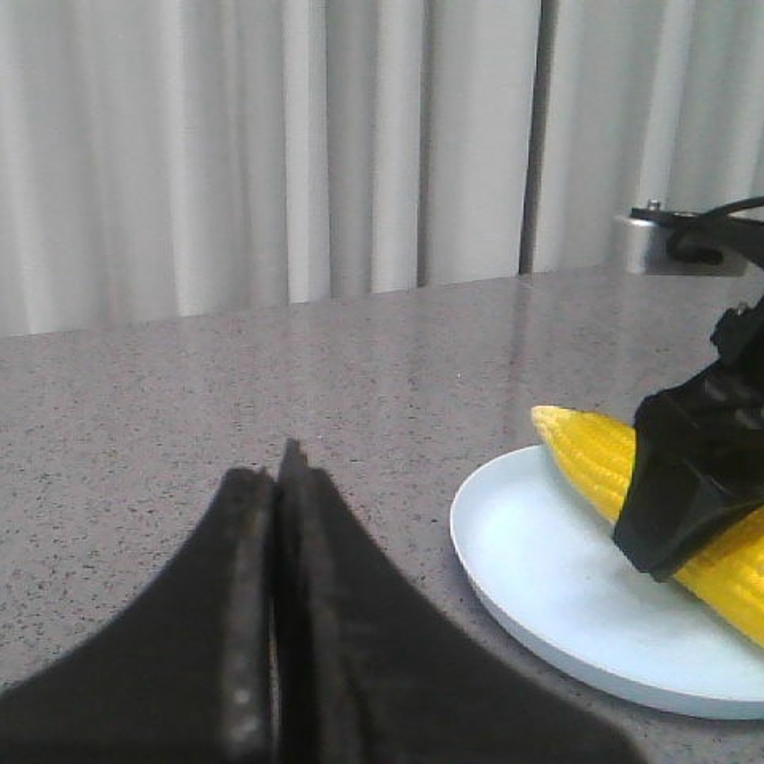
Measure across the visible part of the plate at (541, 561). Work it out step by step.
Physical span ≈ 15.2 cm
Edge pixels: (463, 483), (728, 719)
Span in pixels = √((728 - 463)² + (719 - 483)²) = 355 px
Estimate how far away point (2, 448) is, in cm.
50.3
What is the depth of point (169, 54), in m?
0.643
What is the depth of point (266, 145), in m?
0.711
